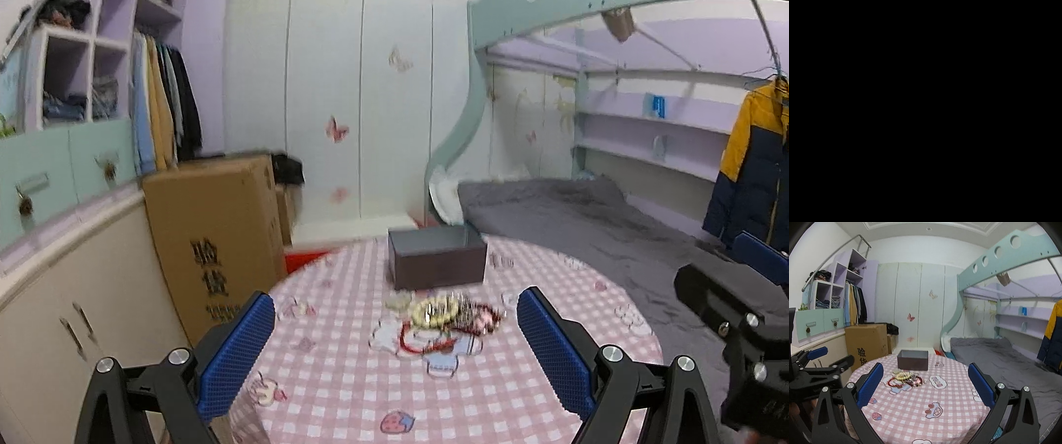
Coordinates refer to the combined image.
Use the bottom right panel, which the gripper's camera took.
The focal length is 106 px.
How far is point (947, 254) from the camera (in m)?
1.50
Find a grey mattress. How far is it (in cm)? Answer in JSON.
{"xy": [994, 352], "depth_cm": 113.7}
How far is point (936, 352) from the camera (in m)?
1.69
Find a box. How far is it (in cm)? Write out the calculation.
Position in the image: (913, 362)
Edge pixels: (897, 359), (928, 360)
Size in the image = √((928 - 897)² + (360 - 359)²) = 31 px
Actual size ≈ 14.0 cm
Distance = focal length × actual size / size in the image = 106 × 14.0 / 31 = 47.9 cm
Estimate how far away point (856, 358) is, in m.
1.01
